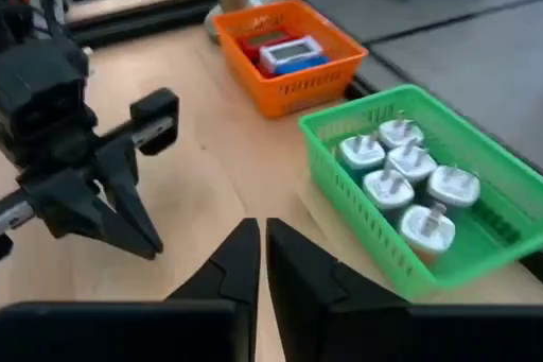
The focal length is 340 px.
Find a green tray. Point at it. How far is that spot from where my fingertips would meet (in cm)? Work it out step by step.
Where the fingertips would meet: pixel (260, 231), depth ≈ 10.9 cm
Green tray: pixel (512, 223), depth ≈ 23.5 cm
Forward = object depth − fingertip depth = 23.5 − 10.9 = 12.6 cm
Right of the fingertips ≈ 18.7 cm
Down from the fingertips ≈ 1.7 cm
Distance = √(forward² + right² + down²) = √(12.6² + 18.7² + 1.7²) = 22.6 cm
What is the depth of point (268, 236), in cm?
9.3
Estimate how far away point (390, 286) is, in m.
0.234
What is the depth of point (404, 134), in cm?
27.8
